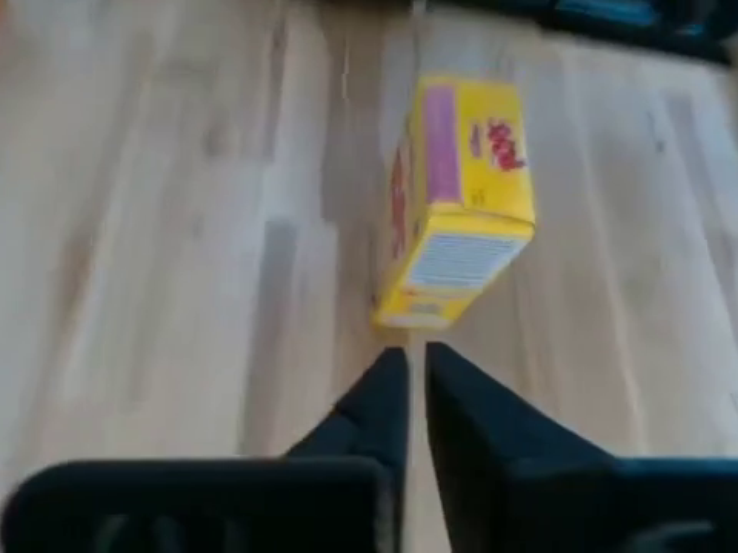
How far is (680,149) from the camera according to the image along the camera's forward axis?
391mm

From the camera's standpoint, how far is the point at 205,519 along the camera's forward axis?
0.118 ft

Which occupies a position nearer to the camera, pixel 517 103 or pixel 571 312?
pixel 517 103

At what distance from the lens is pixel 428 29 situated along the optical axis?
15.44 inches

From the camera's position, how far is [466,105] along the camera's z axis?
197mm

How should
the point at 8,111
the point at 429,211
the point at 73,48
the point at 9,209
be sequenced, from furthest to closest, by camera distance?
the point at 73,48 > the point at 8,111 > the point at 9,209 > the point at 429,211

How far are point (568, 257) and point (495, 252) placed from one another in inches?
6.22

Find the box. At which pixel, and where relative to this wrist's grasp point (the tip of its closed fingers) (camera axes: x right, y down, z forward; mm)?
(463,200), offset (23, -45, 69)

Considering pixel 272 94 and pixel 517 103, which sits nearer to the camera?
pixel 517 103

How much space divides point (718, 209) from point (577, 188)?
0.387 ft

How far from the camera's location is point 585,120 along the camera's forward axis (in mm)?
384

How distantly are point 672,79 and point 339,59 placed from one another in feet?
0.958

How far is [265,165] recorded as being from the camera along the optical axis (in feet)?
1.031

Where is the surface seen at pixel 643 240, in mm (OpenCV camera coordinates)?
(192, -25, 346)

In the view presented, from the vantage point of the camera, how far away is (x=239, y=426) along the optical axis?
0.249 meters

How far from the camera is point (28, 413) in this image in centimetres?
23.4

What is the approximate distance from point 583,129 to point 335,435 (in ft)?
1.252

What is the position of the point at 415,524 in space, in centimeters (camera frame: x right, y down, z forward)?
(2.3, 12.3, 24.6)
